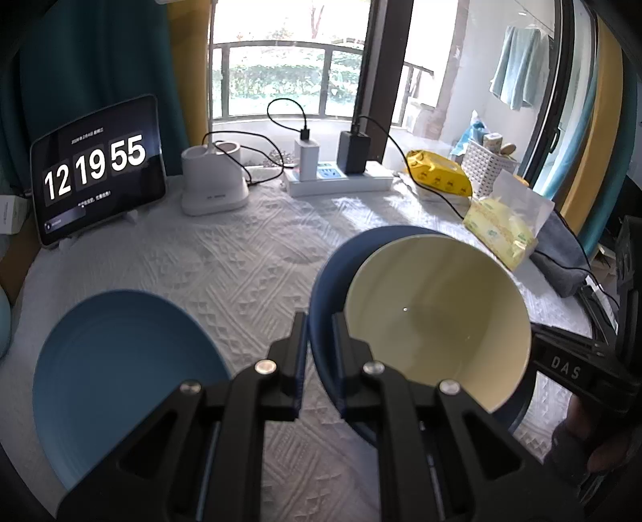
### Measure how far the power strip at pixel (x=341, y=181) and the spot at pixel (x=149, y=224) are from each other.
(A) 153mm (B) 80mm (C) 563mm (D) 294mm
(D) 294mm

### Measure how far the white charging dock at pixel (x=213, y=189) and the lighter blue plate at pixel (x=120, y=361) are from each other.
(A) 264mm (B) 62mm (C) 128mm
(A) 264mm

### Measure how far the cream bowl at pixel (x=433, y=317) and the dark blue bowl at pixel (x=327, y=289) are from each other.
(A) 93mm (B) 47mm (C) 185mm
(A) 93mm

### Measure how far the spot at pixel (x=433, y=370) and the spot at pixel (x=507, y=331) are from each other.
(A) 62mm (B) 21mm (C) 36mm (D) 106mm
(A) 62mm

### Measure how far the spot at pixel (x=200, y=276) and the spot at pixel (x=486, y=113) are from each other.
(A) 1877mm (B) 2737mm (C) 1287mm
(B) 2737mm

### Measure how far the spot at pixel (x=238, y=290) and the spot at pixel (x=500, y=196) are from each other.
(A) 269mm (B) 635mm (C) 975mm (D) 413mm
(D) 413mm

